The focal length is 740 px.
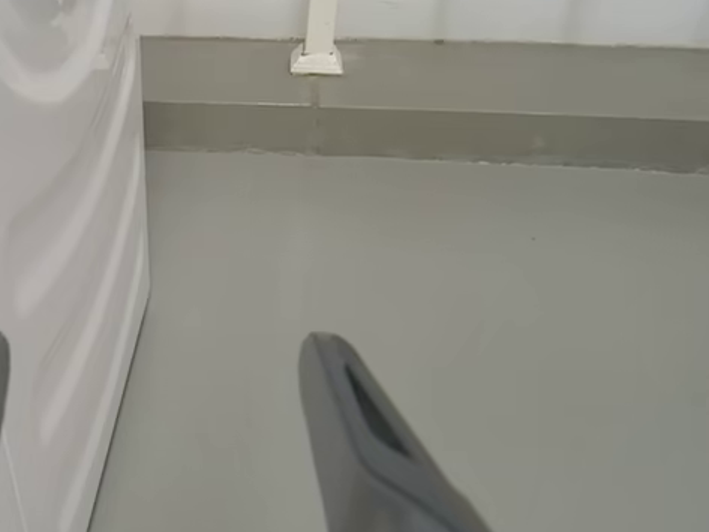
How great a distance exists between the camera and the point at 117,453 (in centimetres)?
54.8

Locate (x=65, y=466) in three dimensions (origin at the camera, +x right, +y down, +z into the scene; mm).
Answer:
(-161, 116, 395)

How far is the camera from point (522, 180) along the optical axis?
3.101 ft

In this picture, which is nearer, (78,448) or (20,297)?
(20,297)

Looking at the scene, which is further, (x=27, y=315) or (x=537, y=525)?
(x=537, y=525)

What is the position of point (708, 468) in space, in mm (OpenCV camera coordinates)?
(248, 147, 634)

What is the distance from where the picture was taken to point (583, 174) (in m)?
0.963

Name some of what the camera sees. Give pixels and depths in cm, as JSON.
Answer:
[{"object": "grey floor", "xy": [594, 370], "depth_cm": 70.3}]

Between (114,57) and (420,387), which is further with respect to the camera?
(420,387)

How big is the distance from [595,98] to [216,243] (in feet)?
1.717

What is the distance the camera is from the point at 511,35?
1.132 m

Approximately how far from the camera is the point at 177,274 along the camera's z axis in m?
0.727

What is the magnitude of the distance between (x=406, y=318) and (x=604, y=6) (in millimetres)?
632

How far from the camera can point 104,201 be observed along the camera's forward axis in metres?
0.456

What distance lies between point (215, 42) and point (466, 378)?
620mm

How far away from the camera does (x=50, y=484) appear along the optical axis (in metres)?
0.365

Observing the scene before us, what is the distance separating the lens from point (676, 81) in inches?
42.35

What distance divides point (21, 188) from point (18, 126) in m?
0.027
